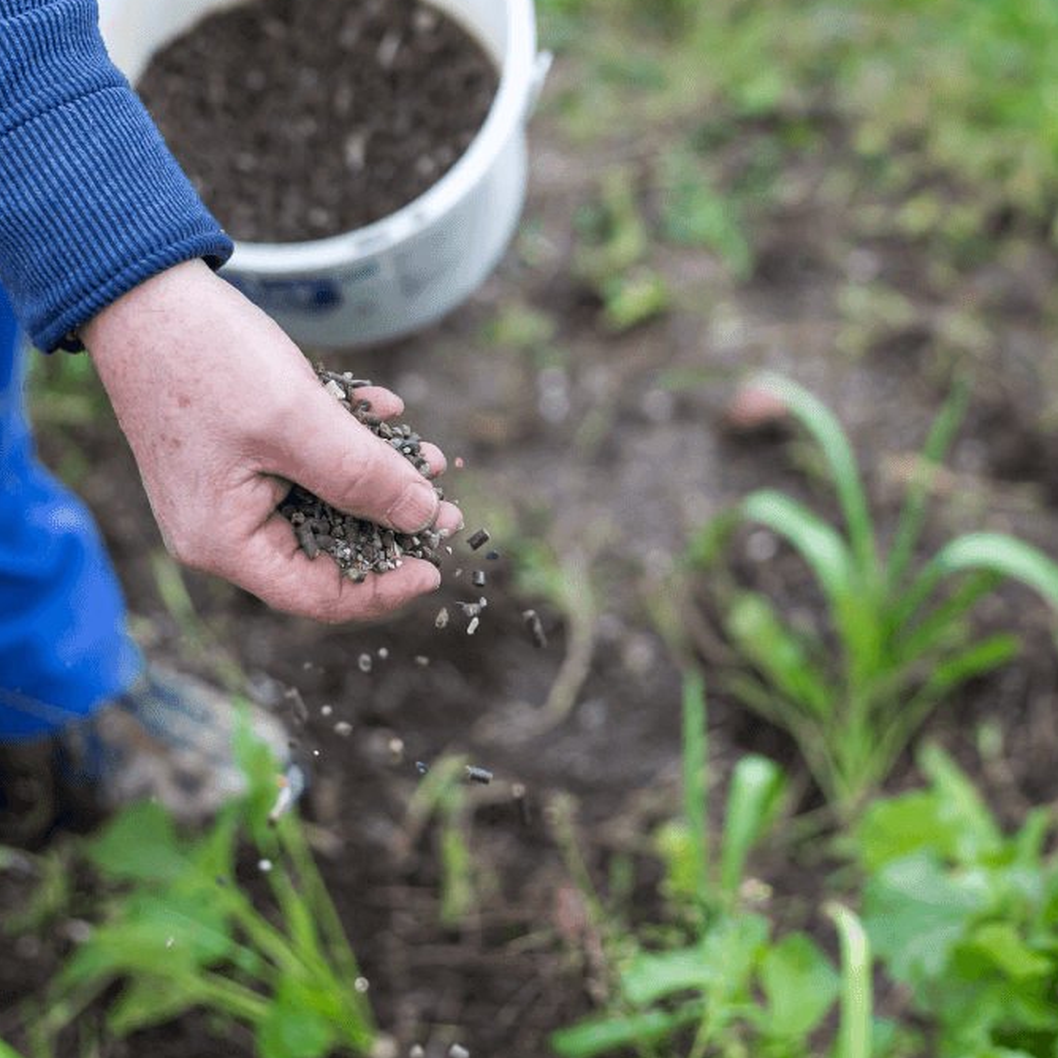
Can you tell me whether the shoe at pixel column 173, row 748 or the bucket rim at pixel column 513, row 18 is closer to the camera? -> bucket rim
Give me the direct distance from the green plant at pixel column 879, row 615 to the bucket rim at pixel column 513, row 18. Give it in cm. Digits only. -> 39.0
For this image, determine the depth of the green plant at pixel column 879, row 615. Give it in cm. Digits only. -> 103.7
